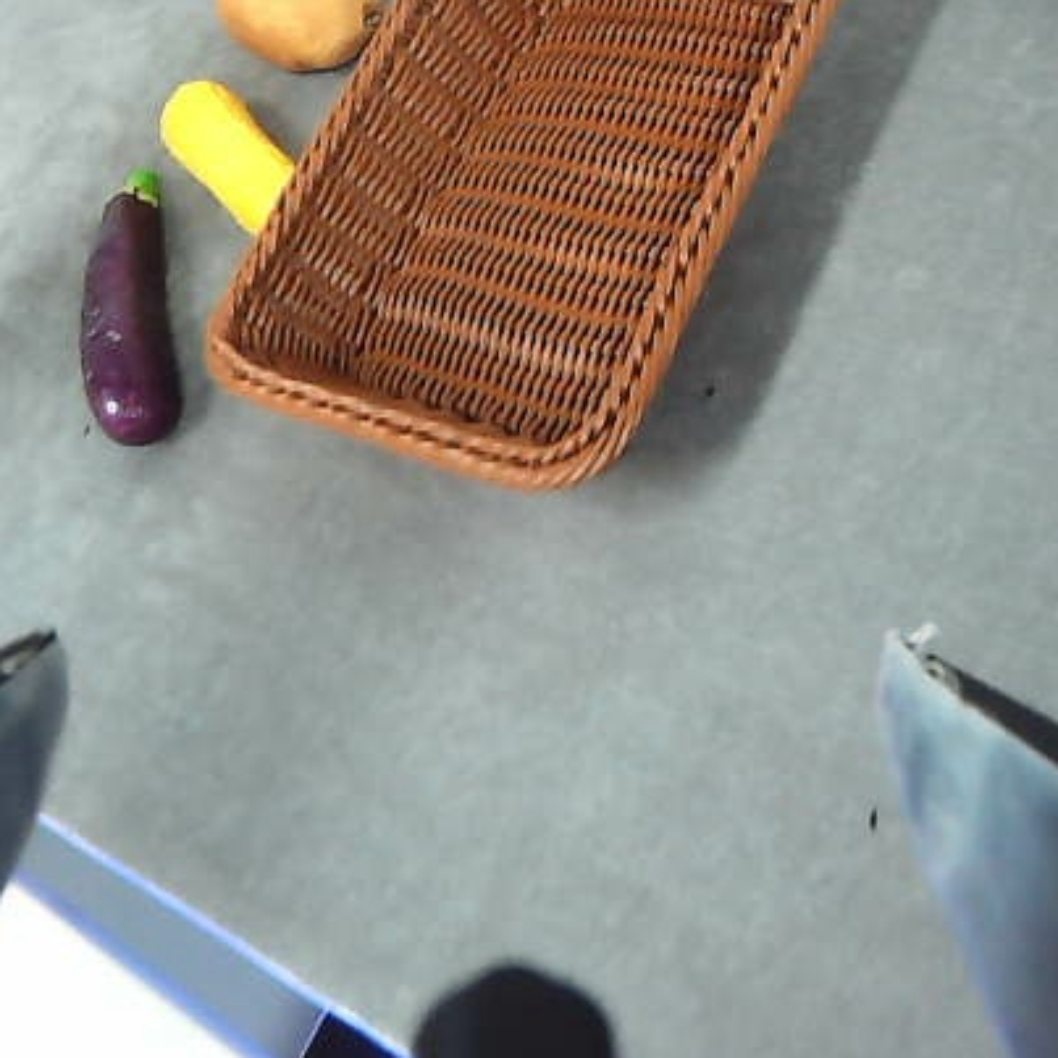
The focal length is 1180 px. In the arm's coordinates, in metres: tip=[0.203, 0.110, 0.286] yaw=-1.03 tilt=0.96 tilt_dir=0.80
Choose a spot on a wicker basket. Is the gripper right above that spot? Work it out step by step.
Wicker basket: pixel (465, 292)
Where the gripper would land: (805, 977)
Offset right in the image ≈ -0.109 m
Offset up in the image ≈ 0.273 m
Image right, in the arm's axes = (cos(yaw), sin(yaw)) = (cos(-1.03), sin(-1.03)) = (0.515, -0.857)
Image up, in the arm's axes = (-sin(yaw), cos(yaw)) = (0.857, 0.515)
Move = offset right · image right + offset up · image up = -0.109 · (0.515, -0.857) + 0.273 · (0.857, 0.515) = (0.178, 0.234) m
New position = tip + move = (0.203, 0.110) + (0.178, 0.234) = (0.381, 0.344) m
Length of the move = √(0.178² + 0.234²) = 0.294 m
Lined up (within 0.02 m)? 0.294 ≥ 0.02, so no
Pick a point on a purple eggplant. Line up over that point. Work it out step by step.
Purple eggplant: pixel (132, 387)
Where the gripper would land: (805, 977)
Offset right in the image ≈ -0.257 m
Offset up in the image ≈ 0.242 m
Image right, in the arm's axes = (cos(yaw), sin(yaw)) = (cos(-1.03), sin(-1.03)) = (0.515, -0.857)
Image up, in the arm's axes = (-sin(yaw), cos(yaw)) = (0.857, 0.515)
Move = offset right · image right + offset up · image up = -0.257 · (0.515, -0.857) + 0.242 · (0.857, 0.515) = (0.075, 0.345) m
New position = tip + move = (0.203, 0.110) + (0.075, 0.345) = (0.278, 0.455) m
Length of the move = √(0.075² + 0.345²) = 0.353 m
Lined up before moving (within 0.02 m)? 0.353 ≥ 0.02, so no
